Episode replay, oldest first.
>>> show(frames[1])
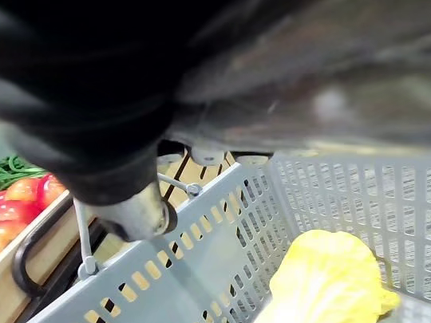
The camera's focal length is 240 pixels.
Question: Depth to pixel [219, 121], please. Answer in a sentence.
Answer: Its depth is about 7.1cm.

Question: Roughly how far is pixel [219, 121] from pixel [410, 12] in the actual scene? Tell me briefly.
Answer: Roughly 4.5cm in a straight line.

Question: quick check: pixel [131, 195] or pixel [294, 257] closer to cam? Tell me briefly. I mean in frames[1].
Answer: Looks like pixel [131, 195].

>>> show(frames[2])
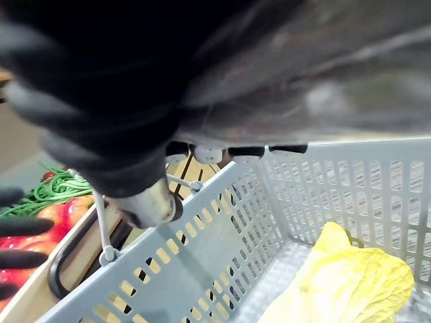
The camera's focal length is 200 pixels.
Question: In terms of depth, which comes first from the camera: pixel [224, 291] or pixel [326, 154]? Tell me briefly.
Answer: Pixel [326, 154], it seems.

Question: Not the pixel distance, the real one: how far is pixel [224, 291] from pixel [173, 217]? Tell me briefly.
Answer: About 21.5cm apart.

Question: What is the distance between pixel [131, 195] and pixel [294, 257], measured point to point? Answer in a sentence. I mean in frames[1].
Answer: The distance is about 23.8cm.

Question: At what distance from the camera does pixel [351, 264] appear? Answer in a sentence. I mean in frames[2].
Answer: That's 21.8cm.

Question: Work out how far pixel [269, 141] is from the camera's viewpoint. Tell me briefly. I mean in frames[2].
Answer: About 6.8cm from the camera.

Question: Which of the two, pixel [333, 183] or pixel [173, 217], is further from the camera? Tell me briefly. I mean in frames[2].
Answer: Farther: pixel [333, 183]

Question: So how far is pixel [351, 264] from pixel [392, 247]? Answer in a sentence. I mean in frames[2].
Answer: They're about 6.2cm apart.

